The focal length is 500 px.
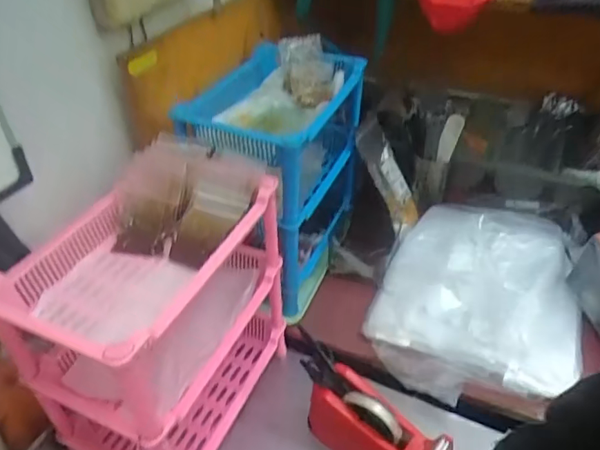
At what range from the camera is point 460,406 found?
730mm

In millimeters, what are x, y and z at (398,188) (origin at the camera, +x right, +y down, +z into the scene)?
(186, -69, 956)

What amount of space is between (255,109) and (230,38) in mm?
151

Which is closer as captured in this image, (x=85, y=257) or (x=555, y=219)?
(x=85, y=257)

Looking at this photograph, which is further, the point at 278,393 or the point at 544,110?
the point at 544,110

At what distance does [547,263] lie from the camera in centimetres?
83.5

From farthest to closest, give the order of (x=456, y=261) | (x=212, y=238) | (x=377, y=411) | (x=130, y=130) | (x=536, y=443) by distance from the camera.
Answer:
1. (x=456, y=261)
2. (x=130, y=130)
3. (x=377, y=411)
4. (x=212, y=238)
5. (x=536, y=443)

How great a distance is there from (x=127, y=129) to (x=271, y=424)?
1.567 feet

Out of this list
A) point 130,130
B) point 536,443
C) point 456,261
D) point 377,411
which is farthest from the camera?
point 456,261

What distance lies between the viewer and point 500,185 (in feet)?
3.431

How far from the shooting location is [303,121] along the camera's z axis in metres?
0.829

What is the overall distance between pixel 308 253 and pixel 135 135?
35.7 cm

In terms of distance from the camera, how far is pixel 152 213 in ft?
2.038

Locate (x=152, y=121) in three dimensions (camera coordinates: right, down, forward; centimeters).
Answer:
(-20.9, -14.6, 71.1)

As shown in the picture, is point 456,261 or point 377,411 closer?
point 377,411

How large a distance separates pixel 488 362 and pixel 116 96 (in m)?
0.652

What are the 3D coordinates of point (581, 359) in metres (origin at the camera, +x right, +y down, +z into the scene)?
(0.410, 0.196, 0.733)

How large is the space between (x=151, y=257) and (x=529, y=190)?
0.766m

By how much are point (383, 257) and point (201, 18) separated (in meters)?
0.524

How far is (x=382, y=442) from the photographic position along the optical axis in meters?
0.652

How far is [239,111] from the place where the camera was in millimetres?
820

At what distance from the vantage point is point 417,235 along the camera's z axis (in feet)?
2.949

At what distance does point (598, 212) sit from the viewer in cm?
100.5
